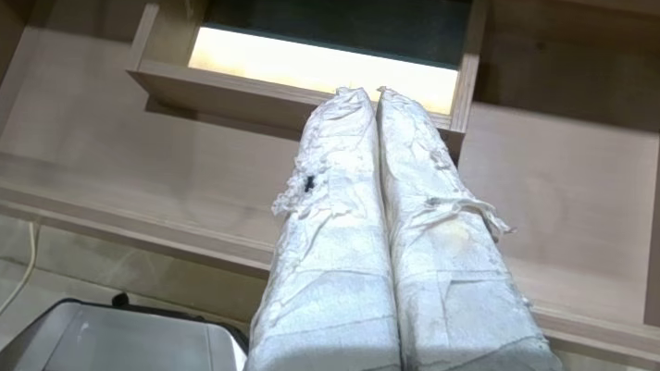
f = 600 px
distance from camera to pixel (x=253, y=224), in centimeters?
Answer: 74.9 centimeters
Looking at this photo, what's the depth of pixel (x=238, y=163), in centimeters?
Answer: 76.1 centimeters
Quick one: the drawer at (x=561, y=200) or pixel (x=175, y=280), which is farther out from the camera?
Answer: pixel (x=175, y=280)
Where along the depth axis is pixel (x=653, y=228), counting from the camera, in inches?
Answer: 27.6 inches
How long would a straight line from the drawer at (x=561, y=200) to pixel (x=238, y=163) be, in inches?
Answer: 15.7 inches
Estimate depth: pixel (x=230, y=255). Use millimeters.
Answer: 562 millimeters
